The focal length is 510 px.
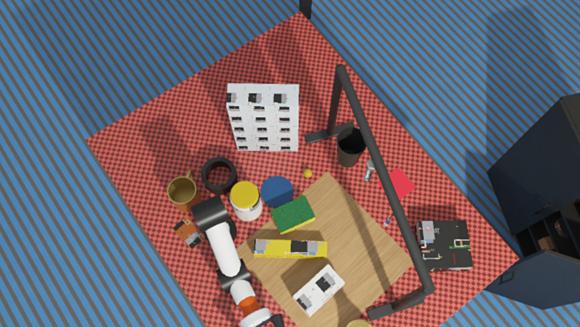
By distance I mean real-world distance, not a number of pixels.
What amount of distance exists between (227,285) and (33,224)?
5.159ft

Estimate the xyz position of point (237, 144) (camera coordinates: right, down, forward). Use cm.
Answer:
(-15.6, -5.6, 151.2)

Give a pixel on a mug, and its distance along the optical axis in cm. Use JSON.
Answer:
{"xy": [184, 192], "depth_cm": 150.1}

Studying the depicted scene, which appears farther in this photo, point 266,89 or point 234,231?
point 234,231

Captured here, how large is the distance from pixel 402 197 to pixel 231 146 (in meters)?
0.54

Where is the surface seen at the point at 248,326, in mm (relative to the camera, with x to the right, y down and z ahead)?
(-101, 395, 1230)

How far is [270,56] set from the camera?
1676mm

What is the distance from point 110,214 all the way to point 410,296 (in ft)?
5.71

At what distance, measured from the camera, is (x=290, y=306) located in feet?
4.53

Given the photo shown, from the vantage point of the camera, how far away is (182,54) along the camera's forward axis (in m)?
2.79

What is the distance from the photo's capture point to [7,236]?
2429 mm

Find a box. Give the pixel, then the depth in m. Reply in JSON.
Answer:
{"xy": [290, 248], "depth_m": 1.400}

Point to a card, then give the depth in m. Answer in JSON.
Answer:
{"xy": [189, 232], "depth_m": 1.459}

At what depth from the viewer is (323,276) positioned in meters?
1.34

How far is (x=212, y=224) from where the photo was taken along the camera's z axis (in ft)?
3.97

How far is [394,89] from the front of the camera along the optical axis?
270.9cm

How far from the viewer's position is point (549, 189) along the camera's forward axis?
2.02 metres

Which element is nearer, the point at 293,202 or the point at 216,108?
the point at 293,202

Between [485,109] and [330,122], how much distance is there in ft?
4.95
